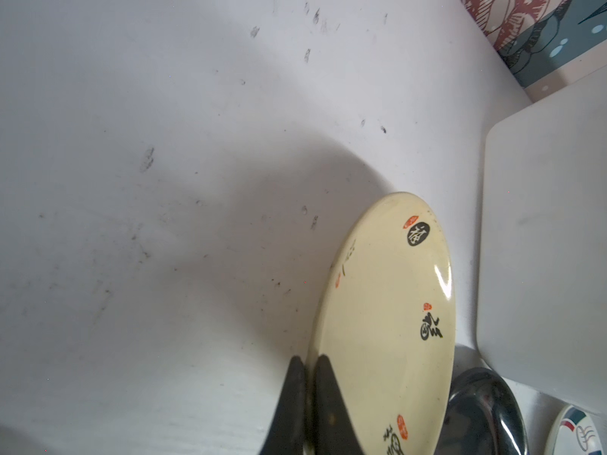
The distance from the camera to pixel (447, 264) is 17.8cm.
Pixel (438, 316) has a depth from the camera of 18.0cm.
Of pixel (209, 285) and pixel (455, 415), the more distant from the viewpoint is pixel (455, 415).
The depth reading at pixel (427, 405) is 16.3cm.
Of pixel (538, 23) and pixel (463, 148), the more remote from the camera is pixel (538, 23).
